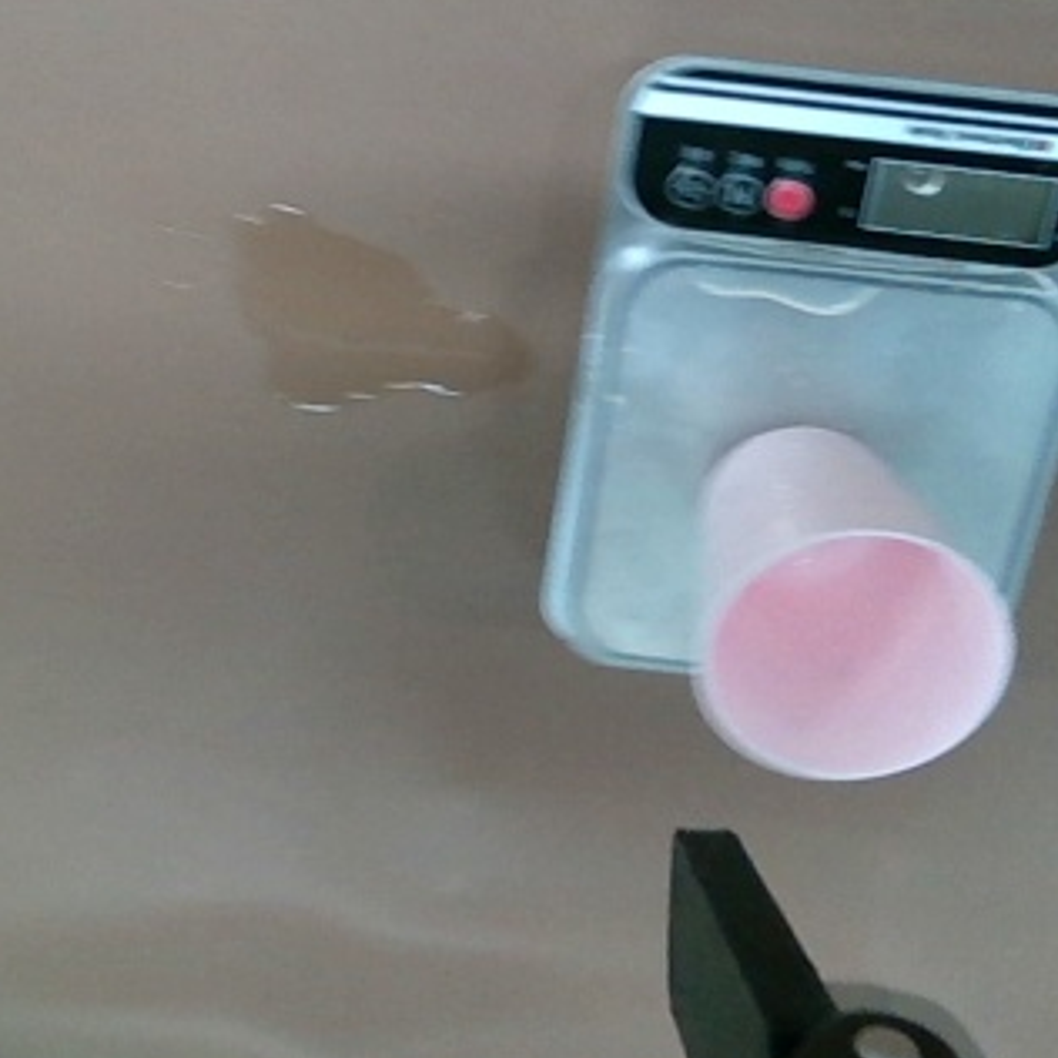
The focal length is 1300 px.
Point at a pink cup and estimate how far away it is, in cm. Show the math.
Pixel: (919, 654)
Edge pixels: (848, 779), (862, 448)
Apparent size = sqrt((862 - 848)^2 + (779 - 448)^2) = 331 px
Actual size: about 9.1 cm
Depth = focal length * actual size / apparent size = 1300 * 9.1 / 331 = 35.7 cm
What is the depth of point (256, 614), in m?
0.479
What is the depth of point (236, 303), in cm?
43.3
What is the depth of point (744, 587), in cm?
33.2
